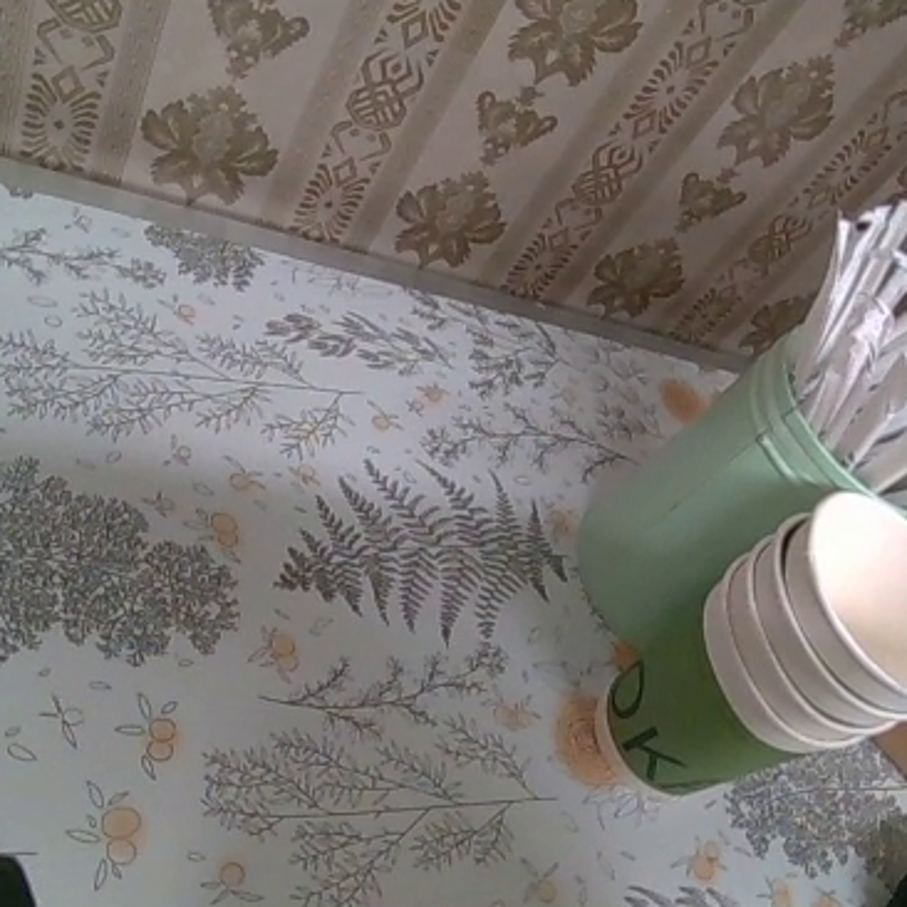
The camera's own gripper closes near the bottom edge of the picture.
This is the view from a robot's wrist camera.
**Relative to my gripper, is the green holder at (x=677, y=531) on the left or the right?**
Looks like right.

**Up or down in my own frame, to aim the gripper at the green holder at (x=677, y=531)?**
Move the gripper down.

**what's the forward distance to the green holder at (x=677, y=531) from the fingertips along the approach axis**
0.338 meters ahead.

